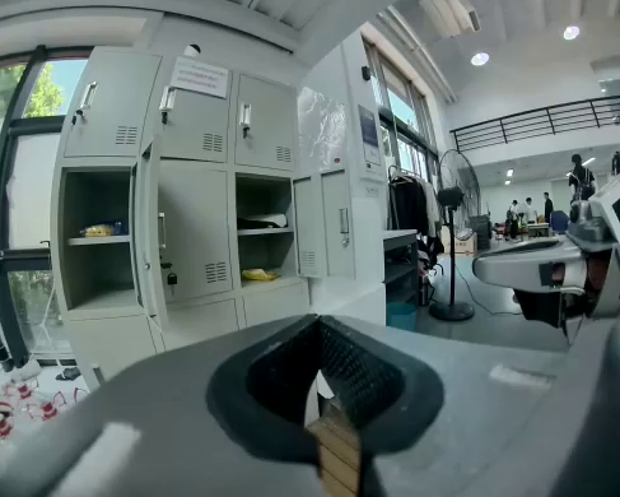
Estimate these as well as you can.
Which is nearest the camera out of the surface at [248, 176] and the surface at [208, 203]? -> surface at [208, 203]
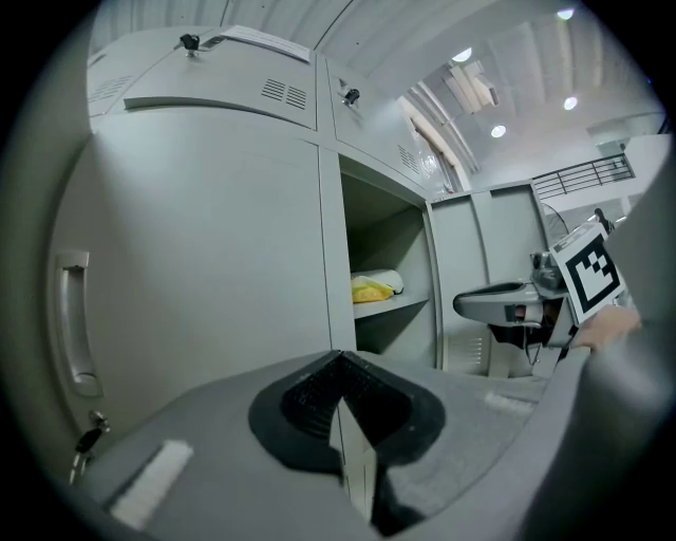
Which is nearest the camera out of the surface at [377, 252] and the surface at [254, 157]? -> surface at [254, 157]
